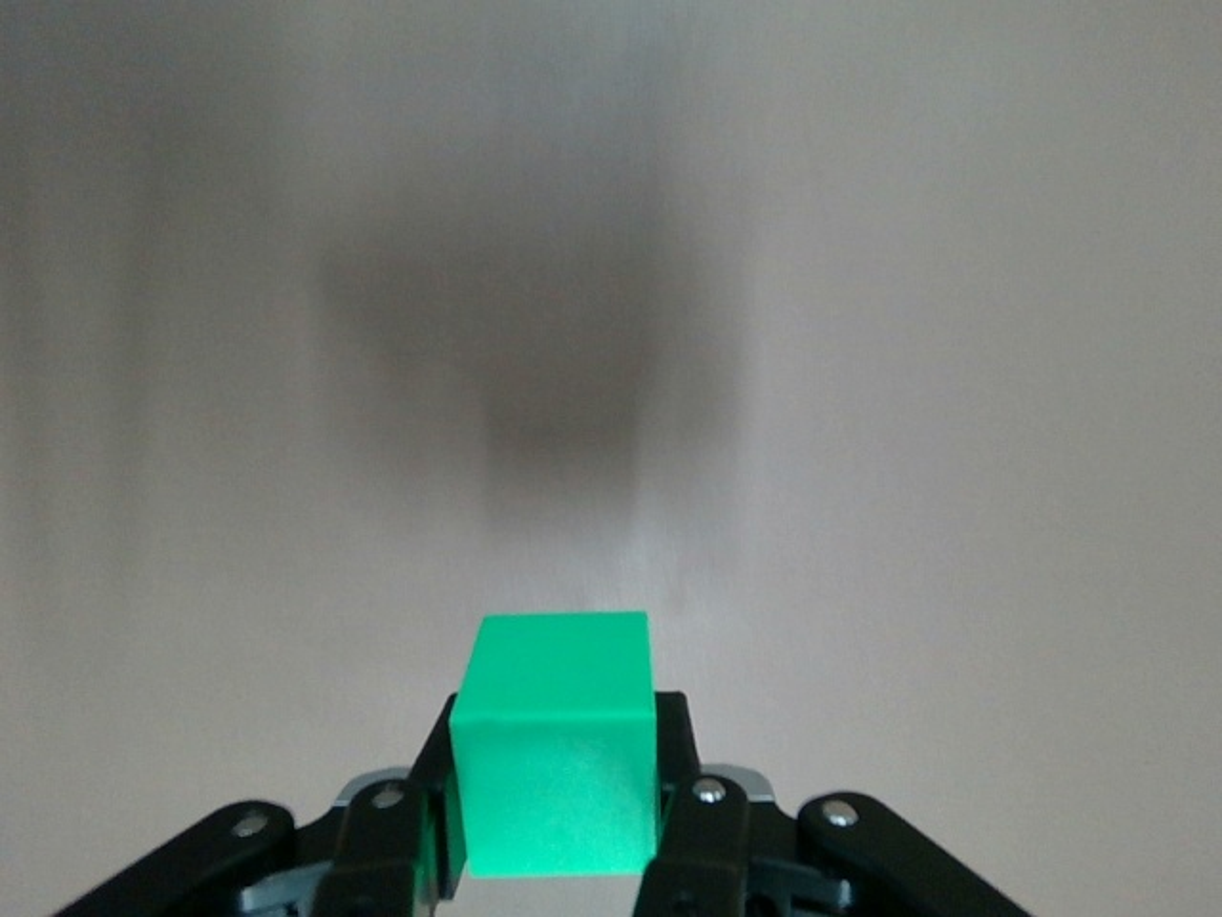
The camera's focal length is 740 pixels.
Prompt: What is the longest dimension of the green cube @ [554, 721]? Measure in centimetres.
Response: 5.0

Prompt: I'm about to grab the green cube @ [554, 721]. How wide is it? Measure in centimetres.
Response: 3.4

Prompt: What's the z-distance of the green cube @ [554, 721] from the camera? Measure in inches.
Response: 4.9

